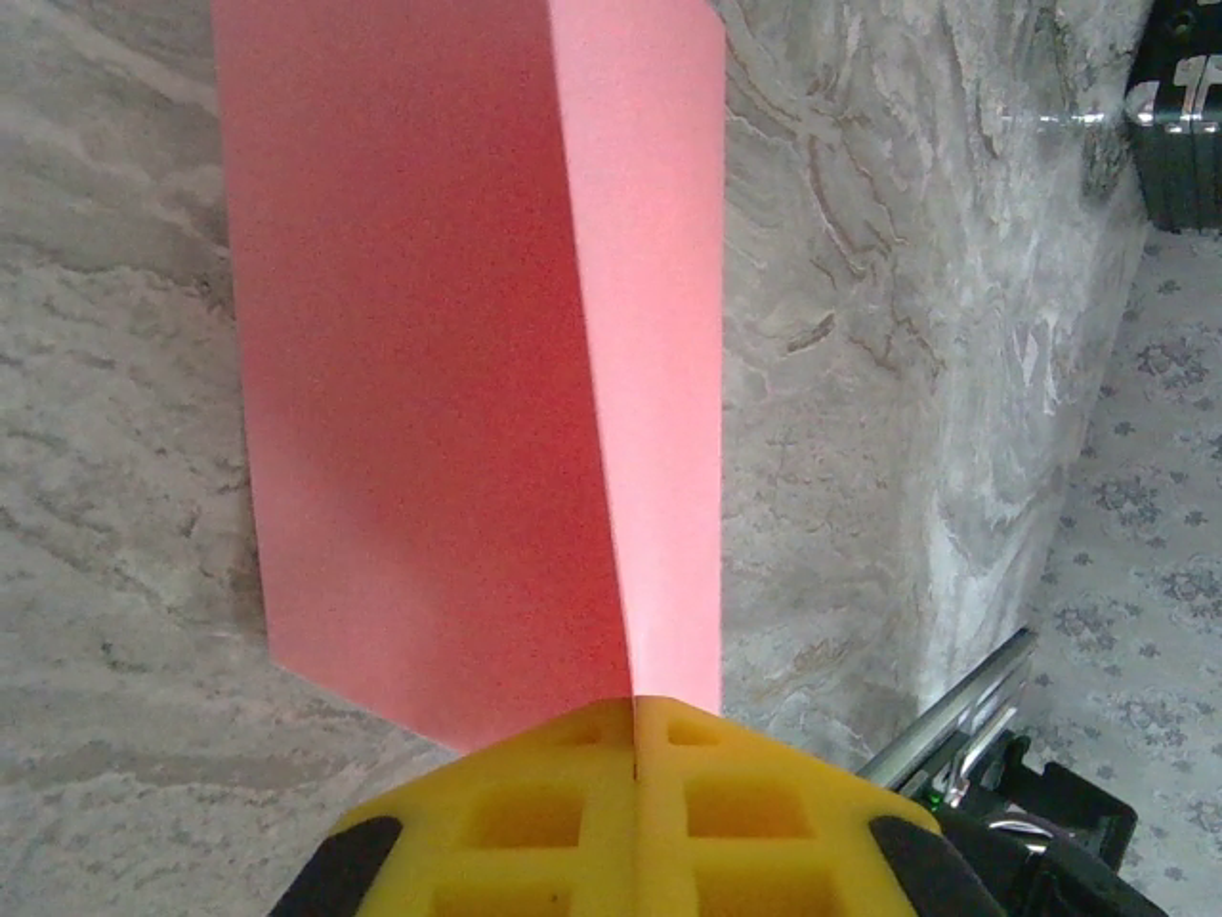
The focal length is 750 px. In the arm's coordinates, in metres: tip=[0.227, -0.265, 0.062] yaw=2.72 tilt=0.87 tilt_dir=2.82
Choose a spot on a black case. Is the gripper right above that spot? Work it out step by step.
Black case: pixel (1173, 96)
Where the gripper would land: (402, 602)
Offset right in the picture ~ 0.426 m
Offset up in the picture ~ 0.099 m
Picture right, in the arm's axes = (cos(yaw), sin(yaw)) = (cos(2.72), sin(2.72)) = (-0.912, 0.409)
Picture up, in the arm's axes = (-sin(yaw), cos(yaw)) = (-0.409, -0.912)
Move = offset right * picture right + offset up * picture up = 0.426 * (-0.912, 0.409) + 0.099 * (-0.409, -0.912) = (-0.429, 0.084) m
Target = tip + move = (0.227, -0.265) + (-0.429, 0.084) = (-0.202, -0.181) m
Length of the move = sqrt((-0.429)**2 + 0.084**2) = 0.437 m
Lined up (within 0.02 m)? 0.437 >= 0.02, so no
